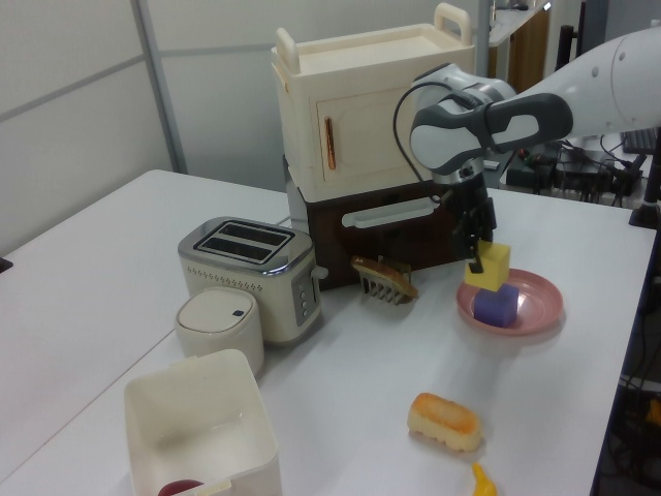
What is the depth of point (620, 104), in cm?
69.9
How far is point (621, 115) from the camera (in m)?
0.71
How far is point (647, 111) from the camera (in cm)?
68.3
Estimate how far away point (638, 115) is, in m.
0.69
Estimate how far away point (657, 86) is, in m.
0.66
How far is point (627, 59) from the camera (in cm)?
68.2
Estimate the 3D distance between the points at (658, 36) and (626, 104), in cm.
7.4
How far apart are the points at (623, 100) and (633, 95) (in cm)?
1.4
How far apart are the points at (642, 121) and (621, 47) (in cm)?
8.6
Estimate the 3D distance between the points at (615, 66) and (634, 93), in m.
0.04
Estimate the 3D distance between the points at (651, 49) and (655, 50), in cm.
0.5
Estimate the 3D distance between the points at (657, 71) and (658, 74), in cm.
0.3
